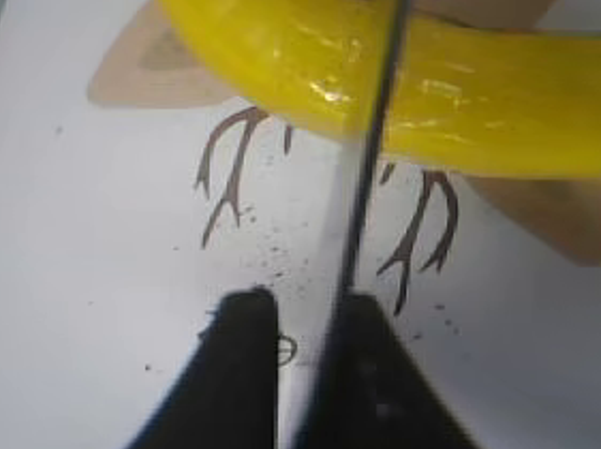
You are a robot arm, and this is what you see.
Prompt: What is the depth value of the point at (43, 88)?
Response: 28.2 centimeters

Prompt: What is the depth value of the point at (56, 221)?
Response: 28.2 centimeters

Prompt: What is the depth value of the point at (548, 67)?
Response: 23.1 centimeters

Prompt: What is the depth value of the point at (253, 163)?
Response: 27.5 centimeters

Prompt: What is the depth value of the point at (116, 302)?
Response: 28.1 centimeters

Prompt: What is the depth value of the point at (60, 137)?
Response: 28.2 centimeters

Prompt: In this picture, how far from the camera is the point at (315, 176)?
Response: 27.3 centimeters

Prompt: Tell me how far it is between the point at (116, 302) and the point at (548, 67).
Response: 12.8 centimeters

